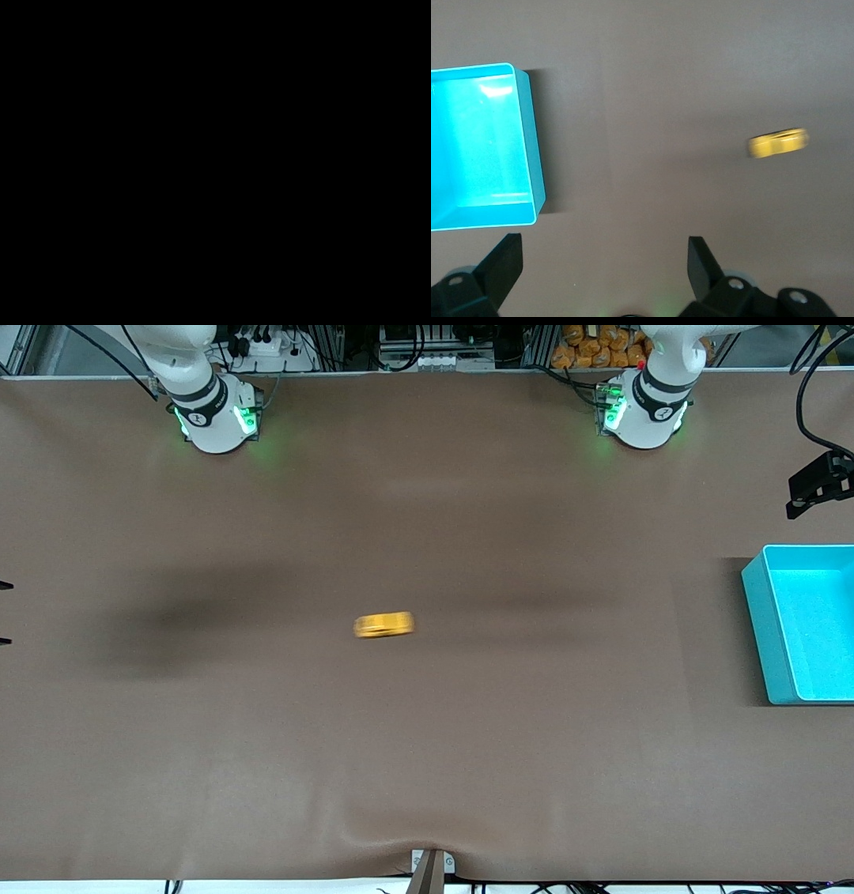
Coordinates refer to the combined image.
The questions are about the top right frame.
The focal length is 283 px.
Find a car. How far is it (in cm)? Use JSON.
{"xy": [779, 144], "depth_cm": 60.0}
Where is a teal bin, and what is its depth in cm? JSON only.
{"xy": [533, 150], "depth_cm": 61.5}
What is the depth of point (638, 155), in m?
0.646
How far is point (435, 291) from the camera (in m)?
0.102
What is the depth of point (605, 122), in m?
0.634
